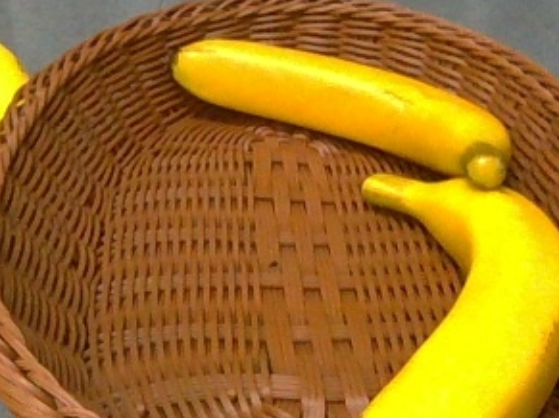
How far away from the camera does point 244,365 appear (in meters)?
0.287

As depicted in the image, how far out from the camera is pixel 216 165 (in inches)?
15.30

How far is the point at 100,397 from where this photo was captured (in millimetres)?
270

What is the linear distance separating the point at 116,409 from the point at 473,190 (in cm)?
17.1

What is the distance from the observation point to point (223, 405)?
27.2cm

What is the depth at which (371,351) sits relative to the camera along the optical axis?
0.972 feet

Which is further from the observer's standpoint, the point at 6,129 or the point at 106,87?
the point at 106,87

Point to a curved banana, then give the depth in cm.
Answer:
(473, 351), 24.8 cm

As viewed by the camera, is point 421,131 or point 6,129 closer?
point 6,129

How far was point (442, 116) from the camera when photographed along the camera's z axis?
0.361 metres

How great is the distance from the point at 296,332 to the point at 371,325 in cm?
3.0

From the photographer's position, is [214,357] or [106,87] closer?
[214,357]

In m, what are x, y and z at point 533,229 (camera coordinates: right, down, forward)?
(0.096, 0.007, 0.305)

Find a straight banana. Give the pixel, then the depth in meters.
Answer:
[339, 106], 0.388 meters

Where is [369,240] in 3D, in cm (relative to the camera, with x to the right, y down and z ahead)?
(3.9, 1.3, 34.9)

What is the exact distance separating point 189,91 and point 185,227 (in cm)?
9.5

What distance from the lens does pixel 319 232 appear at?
0.351m

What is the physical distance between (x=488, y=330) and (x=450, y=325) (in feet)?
0.042

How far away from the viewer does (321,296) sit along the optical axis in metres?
0.318
